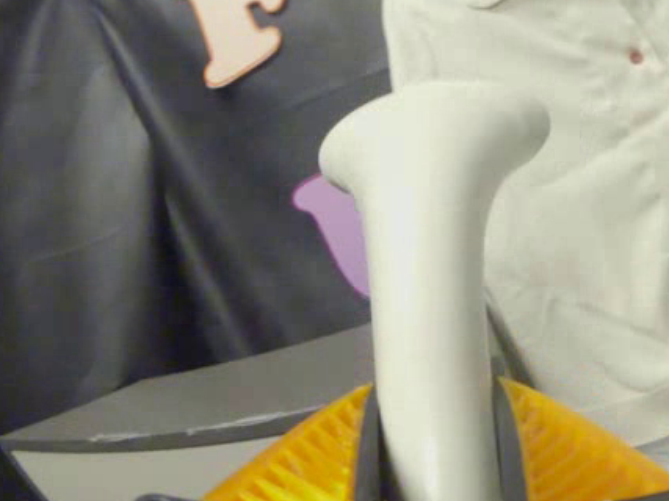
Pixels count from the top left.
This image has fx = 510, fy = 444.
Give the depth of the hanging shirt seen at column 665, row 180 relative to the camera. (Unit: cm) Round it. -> Depth: 38 cm.
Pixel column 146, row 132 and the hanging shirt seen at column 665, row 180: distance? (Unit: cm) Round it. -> Somewhere around 83 cm.
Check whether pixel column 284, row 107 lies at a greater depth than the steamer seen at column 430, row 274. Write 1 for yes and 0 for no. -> 1
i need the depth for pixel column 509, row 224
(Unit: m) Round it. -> It's 0.42 m away.
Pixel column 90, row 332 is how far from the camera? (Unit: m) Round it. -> That's 0.71 m.
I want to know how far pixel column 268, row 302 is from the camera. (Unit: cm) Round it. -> About 90 cm.
